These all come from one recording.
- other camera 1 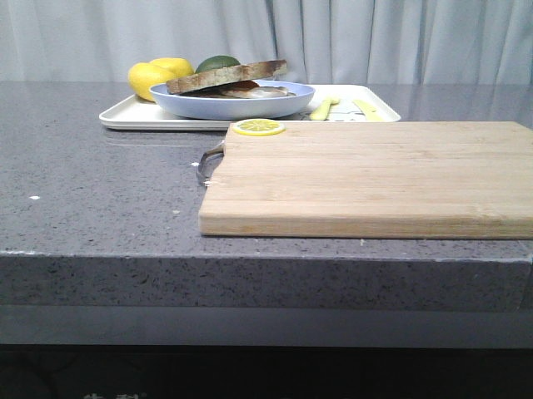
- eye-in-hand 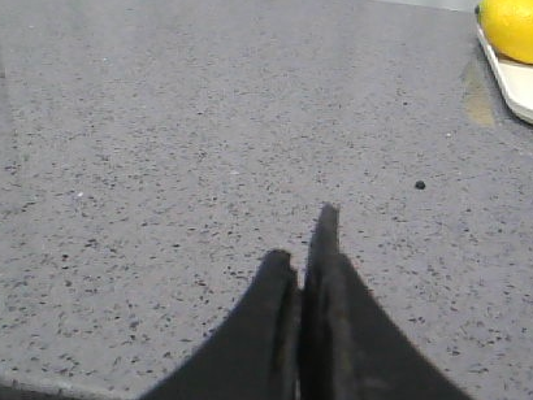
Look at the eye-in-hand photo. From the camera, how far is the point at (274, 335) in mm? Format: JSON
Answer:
{"estimate_mm": 88}
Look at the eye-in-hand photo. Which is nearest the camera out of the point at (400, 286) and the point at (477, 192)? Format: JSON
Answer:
{"estimate": "point at (400, 286)"}
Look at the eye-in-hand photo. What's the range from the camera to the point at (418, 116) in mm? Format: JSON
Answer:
{"estimate_mm": 415}
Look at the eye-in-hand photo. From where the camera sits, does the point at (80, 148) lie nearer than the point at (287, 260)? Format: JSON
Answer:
{"estimate": false}
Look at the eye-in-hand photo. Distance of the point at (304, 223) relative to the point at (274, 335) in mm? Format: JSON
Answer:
{"estimate_mm": 204}
